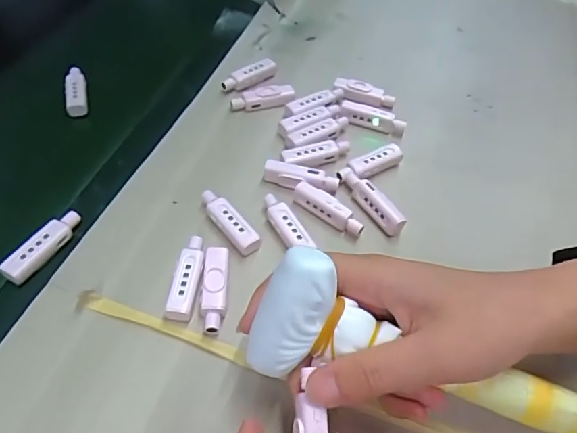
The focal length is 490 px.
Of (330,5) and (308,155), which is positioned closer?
(308,155)

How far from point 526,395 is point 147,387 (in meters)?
0.202

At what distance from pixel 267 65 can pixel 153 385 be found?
295mm

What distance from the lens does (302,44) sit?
50.1 cm

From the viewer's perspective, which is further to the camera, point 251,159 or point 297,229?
point 251,159

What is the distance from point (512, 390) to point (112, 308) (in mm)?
228

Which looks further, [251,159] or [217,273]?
[251,159]

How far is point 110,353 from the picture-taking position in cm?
28.4

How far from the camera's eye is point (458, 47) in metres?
0.545

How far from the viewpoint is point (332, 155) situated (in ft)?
1.268

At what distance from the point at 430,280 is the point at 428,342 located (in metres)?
0.034

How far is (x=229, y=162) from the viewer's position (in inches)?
17.52

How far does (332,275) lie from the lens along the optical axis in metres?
0.223

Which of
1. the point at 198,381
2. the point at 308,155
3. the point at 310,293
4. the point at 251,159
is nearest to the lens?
the point at 310,293

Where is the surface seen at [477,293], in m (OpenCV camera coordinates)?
(0.090, 0.036, 0.232)

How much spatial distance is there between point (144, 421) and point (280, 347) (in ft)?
0.330

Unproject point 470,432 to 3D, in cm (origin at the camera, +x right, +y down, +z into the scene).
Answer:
(10.0, 11.8, 26.7)

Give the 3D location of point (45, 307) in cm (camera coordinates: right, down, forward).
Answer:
(-14.4, 5.4, 29.0)

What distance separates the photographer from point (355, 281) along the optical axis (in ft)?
0.781

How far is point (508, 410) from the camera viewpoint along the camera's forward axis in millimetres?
245

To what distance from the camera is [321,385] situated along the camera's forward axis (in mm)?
220

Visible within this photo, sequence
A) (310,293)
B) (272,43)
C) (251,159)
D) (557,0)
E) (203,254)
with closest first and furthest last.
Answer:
1. (310,293)
2. (203,254)
3. (251,159)
4. (272,43)
5. (557,0)

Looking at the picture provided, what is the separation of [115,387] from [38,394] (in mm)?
40
